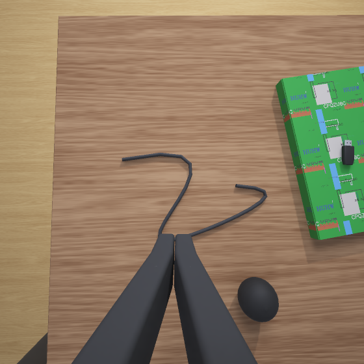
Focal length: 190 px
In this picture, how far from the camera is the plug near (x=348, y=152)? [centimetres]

21.1 centimetres.

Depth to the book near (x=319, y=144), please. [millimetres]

217 millimetres.

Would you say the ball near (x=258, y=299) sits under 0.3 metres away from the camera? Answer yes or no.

Yes.

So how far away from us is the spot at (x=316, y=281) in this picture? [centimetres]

21.6 centimetres.

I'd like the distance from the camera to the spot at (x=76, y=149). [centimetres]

22.3 centimetres.

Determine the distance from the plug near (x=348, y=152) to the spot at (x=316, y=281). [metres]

0.152 metres.

